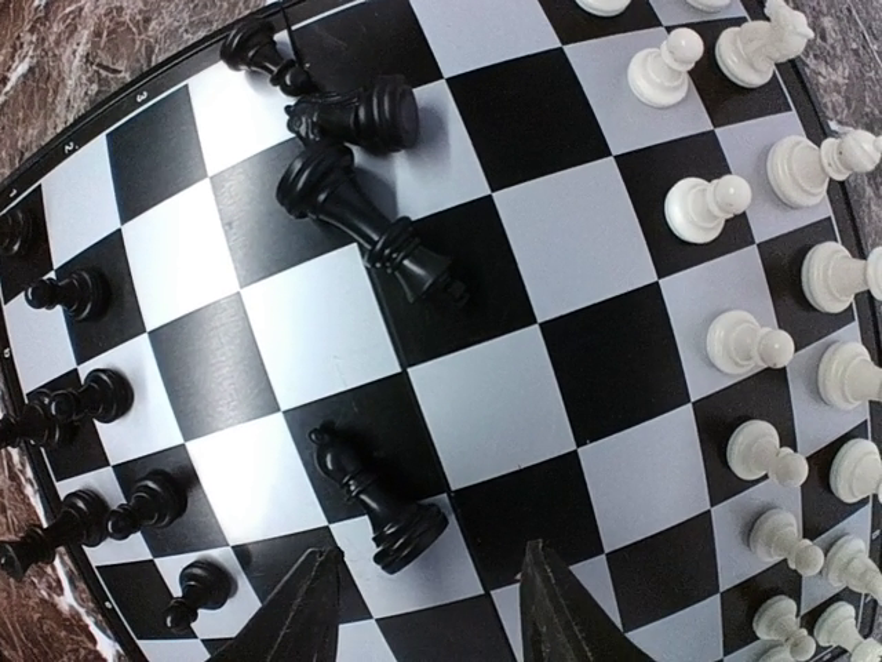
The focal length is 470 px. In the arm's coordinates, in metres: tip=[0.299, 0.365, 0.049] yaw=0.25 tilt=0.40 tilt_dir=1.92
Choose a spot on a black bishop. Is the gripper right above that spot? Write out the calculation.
Black bishop: pixel (368, 499)
Going straight down, the gripper lands at: (431, 558)
Offset right in the image ≈ -0.014 m
Offset up in the image ≈ 0.014 m
Image right, in the arm's axes = (cos(yaw), sin(yaw)) = (cos(0.25), sin(0.25)) = (0.969, 0.247)
Image up, in the arm's axes = (-sin(yaw), cos(yaw)) = (-0.247, 0.969)
Move = offset right × image right + offset up × image up = -0.014 × (0.969, 0.247) + 0.014 × (-0.247, 0.969) = (-0.017, 0.010) m
Target = tip + move = (0.299, 0.365) + (-0.017, 0.010) = (0.282, 0.375) m
Length of the move = √((-0.017)² + 0.010²) = 0.01972 m
Lined up (within 0.02 m)? 0.01972 < 0.02, so yes
